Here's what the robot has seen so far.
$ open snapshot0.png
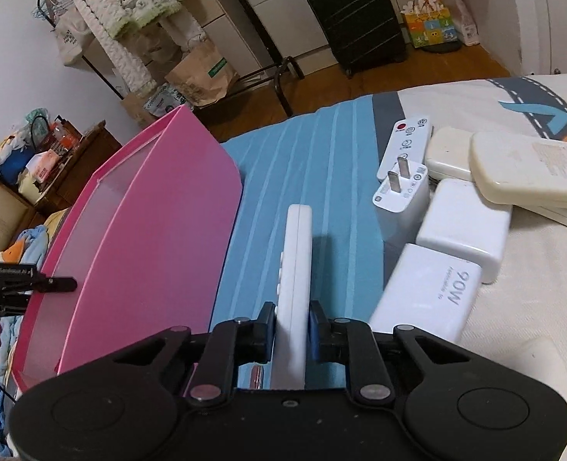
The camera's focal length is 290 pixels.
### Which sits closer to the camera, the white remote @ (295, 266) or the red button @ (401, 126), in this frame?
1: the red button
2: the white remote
2

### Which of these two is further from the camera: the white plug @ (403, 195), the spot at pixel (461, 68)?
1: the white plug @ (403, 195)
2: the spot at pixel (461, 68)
2

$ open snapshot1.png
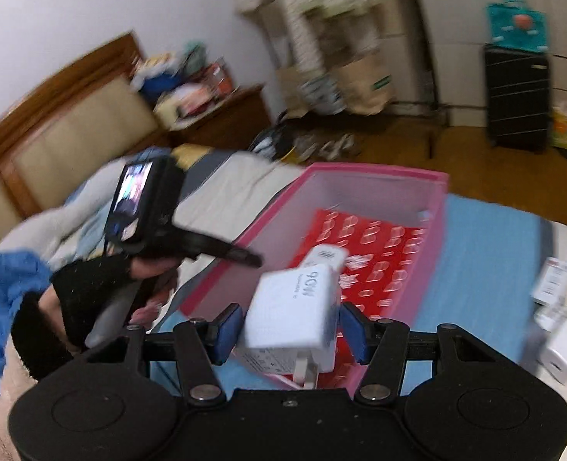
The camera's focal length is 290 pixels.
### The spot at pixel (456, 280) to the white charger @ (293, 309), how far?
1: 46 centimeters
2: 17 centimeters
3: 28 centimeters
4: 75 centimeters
3

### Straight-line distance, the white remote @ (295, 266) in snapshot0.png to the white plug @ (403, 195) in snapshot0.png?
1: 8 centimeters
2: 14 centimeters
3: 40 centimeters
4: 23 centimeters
1

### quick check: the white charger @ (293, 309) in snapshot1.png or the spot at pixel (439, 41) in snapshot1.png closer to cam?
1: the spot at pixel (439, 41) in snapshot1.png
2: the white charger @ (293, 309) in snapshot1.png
2

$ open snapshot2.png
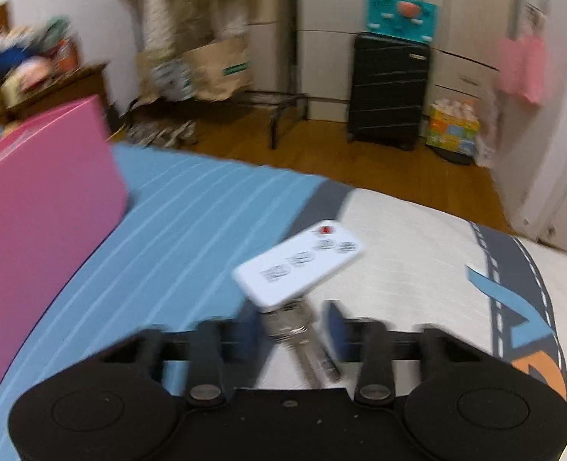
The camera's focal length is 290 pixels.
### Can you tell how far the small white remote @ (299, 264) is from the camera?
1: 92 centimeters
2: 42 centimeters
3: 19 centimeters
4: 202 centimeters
3

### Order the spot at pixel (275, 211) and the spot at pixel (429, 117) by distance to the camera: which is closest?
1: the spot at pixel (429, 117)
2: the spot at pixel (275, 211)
2

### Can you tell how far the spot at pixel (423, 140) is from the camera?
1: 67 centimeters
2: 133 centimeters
2

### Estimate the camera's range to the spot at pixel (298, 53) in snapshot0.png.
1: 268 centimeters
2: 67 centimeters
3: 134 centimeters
3

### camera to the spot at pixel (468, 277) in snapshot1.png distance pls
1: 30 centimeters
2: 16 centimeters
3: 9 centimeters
1

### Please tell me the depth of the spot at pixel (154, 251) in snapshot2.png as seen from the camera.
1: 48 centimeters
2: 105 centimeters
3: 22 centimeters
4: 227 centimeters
3

